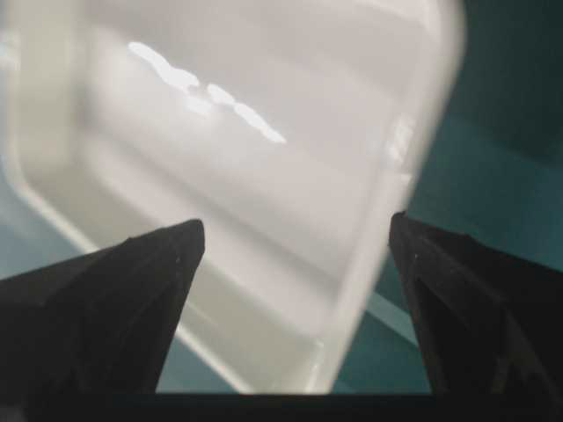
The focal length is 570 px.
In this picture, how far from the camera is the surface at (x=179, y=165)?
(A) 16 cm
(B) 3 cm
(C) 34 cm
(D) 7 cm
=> C
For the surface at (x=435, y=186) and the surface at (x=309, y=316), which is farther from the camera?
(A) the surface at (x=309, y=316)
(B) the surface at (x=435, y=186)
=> A
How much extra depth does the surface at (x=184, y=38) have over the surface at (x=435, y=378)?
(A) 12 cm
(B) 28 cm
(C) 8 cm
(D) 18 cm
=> D
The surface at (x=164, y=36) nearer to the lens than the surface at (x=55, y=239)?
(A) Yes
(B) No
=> A
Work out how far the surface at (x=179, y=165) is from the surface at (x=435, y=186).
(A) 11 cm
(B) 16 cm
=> B
